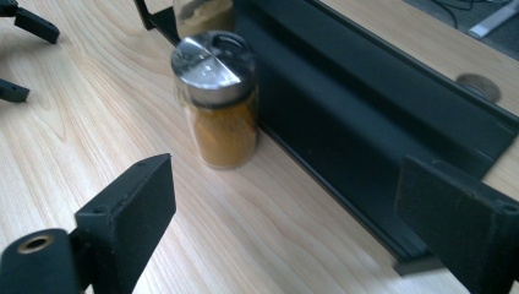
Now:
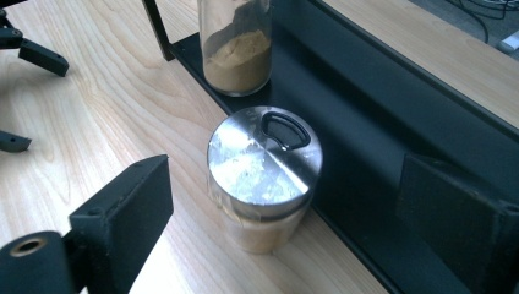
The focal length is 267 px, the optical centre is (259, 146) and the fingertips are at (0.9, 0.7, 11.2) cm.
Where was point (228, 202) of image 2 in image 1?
[187, 94]
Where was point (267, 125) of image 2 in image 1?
[217, 43]
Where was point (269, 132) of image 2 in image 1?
[218, 46]
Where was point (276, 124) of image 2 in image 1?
[224, 43]
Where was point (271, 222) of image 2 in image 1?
[221, 108]
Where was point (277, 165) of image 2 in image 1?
[221, 65]
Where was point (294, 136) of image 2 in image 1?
[235, 48]
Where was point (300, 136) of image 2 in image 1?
[239, 47]
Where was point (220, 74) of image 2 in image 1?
[191, 30]
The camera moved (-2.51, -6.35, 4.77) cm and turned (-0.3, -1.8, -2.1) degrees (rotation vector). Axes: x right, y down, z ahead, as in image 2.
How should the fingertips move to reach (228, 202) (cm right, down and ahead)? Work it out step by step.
In image 1: (187, 94)
Lens distortion: small
With the camera's turn undone = (187, 94) rotated by (0.3, 1.8, 2.1) degrees = (198, 91)
Parallax in y = 91 - 202 = -111 px
Pixels from centre = 91 - 146 = -55 px
Depth = (focal length * move down - pixels from centre * move ahead) / parallax = (267 * (-6.35) - (-55) * 4.77) / (-111) = (-1695.45 - (-262.35)) / (-111) = -1433.1 / (-111) = 12.9 cm
Right of the camera = (x - centre x) * depth / focal length = (228 - 259) * 12.9 / 267 = -1.5 cm
Down from the camera = (y - centre y) * depth / focal length = (202 - 146) * 12.9 / 267 = 2.7 cm
From the fingertips = (right, down, depth) - fingertips = (-1.5, 2.7, 12.9) - (0.9, 0.7, 11.2) = (-2.4, 2.0, 1.7) cm
Would the fingertips close on that exact spot? no
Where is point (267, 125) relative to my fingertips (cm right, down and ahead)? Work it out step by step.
In image 1: (217, 43)
Lens distortion: small
With the camera's turn undone = (217, 43) rotated by (0.3, 1.8, 2.1) degrees = (229, 41)
Parallax in y = 41 - 125 = -84 px
Pixels from centre = 41 - 146 = -105 px
Depth = (focal length * move down - pixels from centre * move ahead) / parallax = (267 * (-6.35) - (-105) * 4.77) / (-84) = (-1695.45 - (-500.85)) / (-84) = -1194.6 / (-84) = 14.2 cm
Right of the camera = (x - centre x) * depth / focal length = (267 - 259) * 14.2 / 267 = 0.4 cm
Down from the camera = (y - centre y) * depth / focal length = (125 - 146) * 14.2 / 267 = -1.1 cm
From the fingertips = (right, down, depth) - fingertips = (0.4, -1.1, 14.2) - (0.9, 0.7, 11.2) = (-0.5, -1.8, 3.0) cm
Would the fingertips close on that exact spot? no
